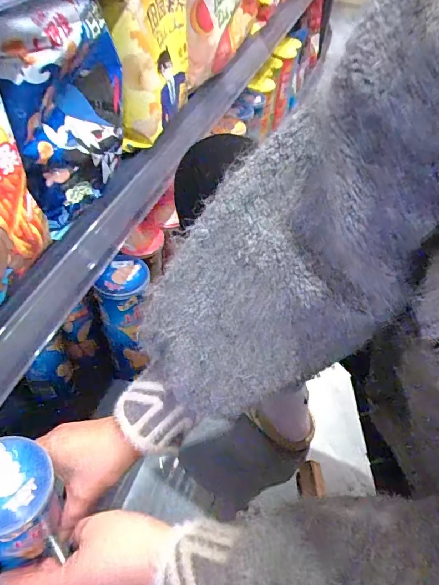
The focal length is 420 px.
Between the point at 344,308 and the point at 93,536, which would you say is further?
the point at 93,536

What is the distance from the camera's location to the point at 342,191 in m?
0.236

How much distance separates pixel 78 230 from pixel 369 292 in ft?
0.980

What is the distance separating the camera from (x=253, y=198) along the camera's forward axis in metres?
0.290

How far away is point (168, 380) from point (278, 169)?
0.172 metres

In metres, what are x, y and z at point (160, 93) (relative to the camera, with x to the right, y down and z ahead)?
(-0.069, -0.232, 0.500)

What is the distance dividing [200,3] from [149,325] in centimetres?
44.9

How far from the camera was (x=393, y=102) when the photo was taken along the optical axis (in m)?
0.204

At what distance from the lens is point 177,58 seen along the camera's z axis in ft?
1.685

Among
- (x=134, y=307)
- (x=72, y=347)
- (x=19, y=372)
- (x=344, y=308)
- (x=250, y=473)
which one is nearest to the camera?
(x=344, y=308)

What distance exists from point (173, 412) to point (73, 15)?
330 mm

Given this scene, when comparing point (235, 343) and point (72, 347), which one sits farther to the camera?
point (72, 347)

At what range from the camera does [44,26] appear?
309 mm

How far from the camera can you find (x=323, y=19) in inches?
58.21

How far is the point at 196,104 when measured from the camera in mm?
636

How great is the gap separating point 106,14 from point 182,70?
0.482 feet

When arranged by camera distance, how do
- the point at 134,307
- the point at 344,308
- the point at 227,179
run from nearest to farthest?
the point at 344,308 → the point at 227,179 → the point at 134,307

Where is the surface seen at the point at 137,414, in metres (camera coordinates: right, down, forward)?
(-0.070, 0.104, 0.358)

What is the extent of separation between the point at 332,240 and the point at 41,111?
26.2cm

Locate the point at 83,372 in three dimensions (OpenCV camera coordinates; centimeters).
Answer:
(-20.4, 12.1, 63.0)

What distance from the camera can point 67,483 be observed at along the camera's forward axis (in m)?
0.374

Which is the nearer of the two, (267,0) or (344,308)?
(344,308)

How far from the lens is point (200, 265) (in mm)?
300
